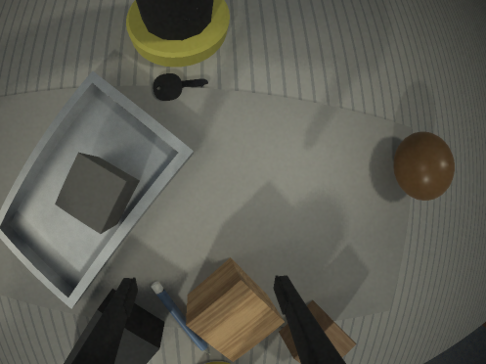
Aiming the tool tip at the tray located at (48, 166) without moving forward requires 13.9 cm to the left and 5.5 cm up.
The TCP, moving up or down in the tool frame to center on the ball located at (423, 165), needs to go 6.6 cm up.
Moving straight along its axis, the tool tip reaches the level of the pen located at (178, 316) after 4.2 cm.
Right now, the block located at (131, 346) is 9.3 cm from the gripper tips.
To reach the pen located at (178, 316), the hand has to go left.
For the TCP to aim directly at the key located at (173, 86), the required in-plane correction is 2.5 cm to the left and 11.6 cm up.
